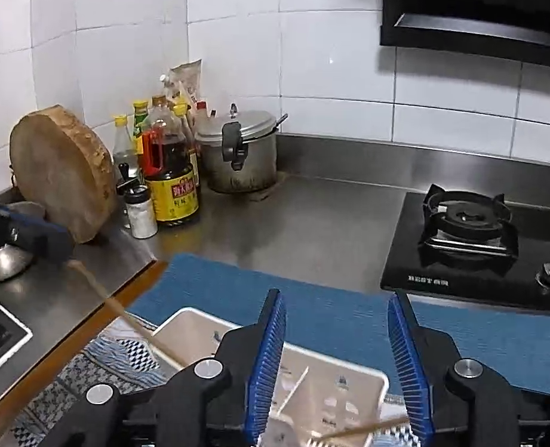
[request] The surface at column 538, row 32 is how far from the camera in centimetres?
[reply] 60.0 cm.
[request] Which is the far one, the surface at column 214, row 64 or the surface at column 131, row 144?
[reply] The surface at column 214, row 64.
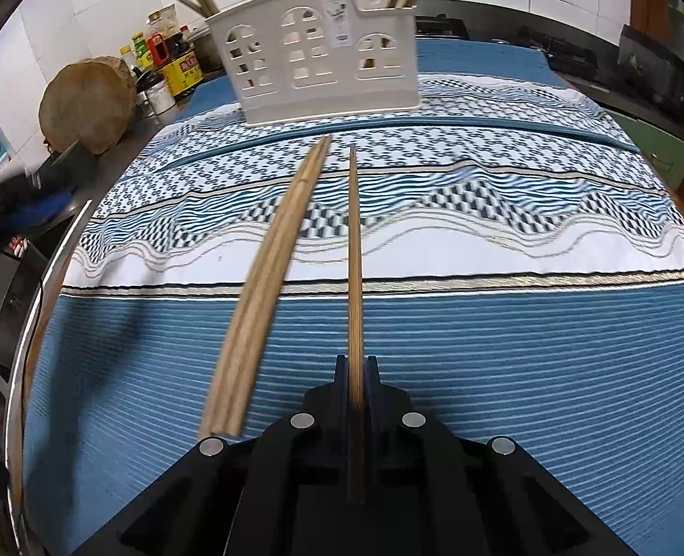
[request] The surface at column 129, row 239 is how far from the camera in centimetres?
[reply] 22.9 cm.
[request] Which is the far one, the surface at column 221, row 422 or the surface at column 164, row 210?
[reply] The surface at column 164, row 210.
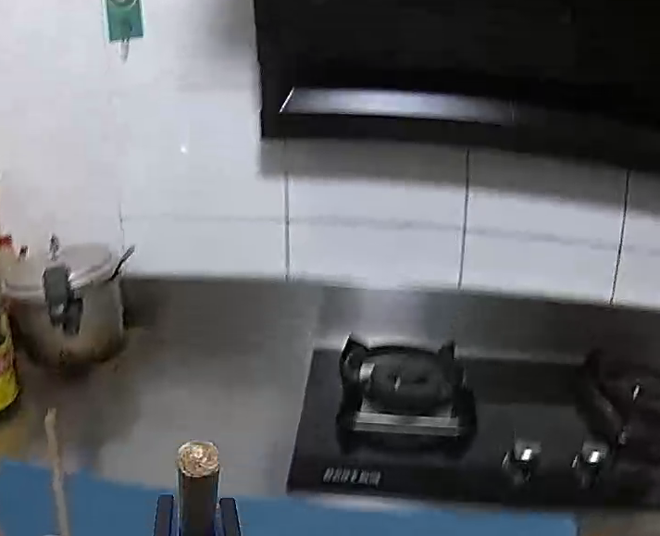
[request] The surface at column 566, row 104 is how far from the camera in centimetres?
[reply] 90.8 cm.
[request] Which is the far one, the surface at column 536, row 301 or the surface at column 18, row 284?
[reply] The surface at column 536, row 301.
